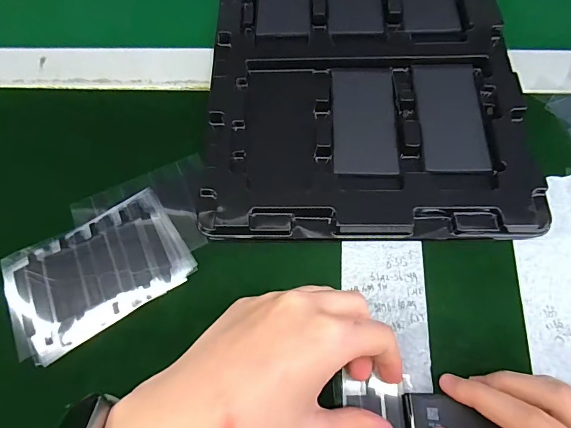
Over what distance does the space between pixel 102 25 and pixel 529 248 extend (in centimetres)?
52.2

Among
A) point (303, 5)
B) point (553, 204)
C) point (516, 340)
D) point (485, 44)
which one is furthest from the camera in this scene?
point (303, 5)

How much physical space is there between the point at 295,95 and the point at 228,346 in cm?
18.5

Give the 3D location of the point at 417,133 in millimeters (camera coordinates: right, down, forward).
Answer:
(91, -56, 264)

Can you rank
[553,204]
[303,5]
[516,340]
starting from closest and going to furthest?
[516,340]
[553,204]
[303,5]

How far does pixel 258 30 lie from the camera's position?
0.31m

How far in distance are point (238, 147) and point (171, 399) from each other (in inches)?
6.40

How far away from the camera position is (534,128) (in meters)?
0.27

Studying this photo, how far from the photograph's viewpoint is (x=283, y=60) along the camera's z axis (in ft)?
0.97

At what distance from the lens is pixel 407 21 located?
0.30 metres

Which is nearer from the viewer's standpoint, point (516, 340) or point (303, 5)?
point (516, 340)

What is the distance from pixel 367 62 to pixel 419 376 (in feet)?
0.73

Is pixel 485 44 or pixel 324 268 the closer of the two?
pixel 324 268

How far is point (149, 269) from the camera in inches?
9.94

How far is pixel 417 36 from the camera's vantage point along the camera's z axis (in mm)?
295

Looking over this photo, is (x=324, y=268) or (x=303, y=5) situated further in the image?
(x=303, y=5)

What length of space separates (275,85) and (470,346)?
0.22 m

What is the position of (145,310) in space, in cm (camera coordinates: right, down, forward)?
(-8.8, 6.0, 24.3)

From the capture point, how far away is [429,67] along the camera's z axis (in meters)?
0.29

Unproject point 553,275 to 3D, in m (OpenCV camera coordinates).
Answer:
(0.166, 0.038, 0.238)

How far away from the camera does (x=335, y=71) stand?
0.29m

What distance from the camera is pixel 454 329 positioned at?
0.756ft

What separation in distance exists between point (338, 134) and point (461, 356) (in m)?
0.16
